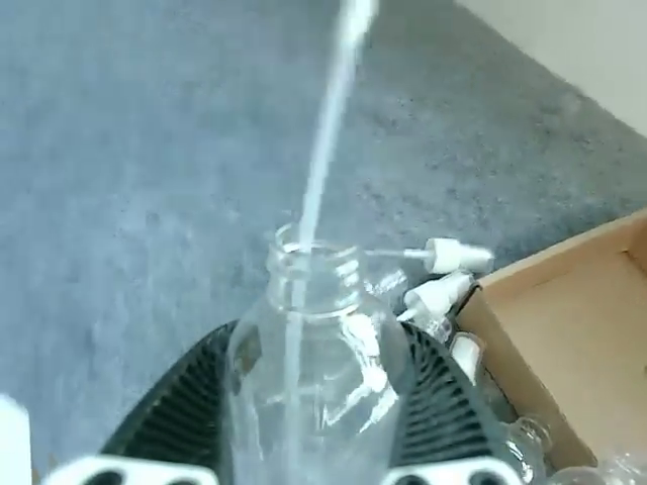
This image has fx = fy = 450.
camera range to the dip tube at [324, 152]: 353 millimeters
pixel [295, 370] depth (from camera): 100 millimeters
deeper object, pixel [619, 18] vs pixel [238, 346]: pixel [619, 18]
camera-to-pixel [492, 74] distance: 437 millimeters
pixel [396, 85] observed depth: 410 millimeters
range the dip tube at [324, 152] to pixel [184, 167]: 104 millimeters
